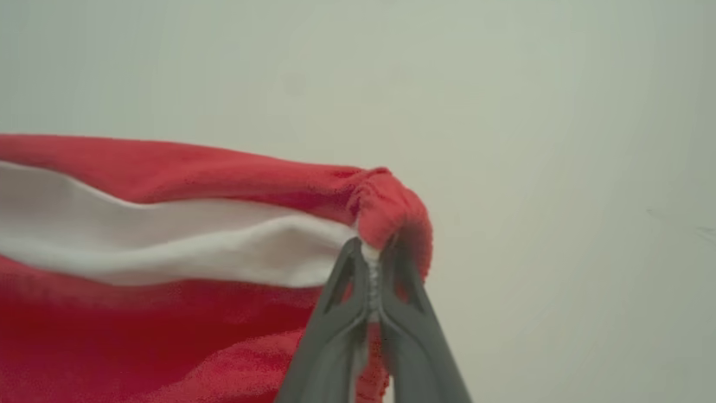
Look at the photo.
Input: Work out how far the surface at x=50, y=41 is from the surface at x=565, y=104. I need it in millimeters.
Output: About 637 mm
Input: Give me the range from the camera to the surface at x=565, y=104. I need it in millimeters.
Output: About 429 mm
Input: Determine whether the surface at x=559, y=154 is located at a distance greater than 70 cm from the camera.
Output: No
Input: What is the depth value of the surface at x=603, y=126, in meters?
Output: About 0.414 m
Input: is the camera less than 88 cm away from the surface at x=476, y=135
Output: Yes
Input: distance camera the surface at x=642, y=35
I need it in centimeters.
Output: About 41.8 cm
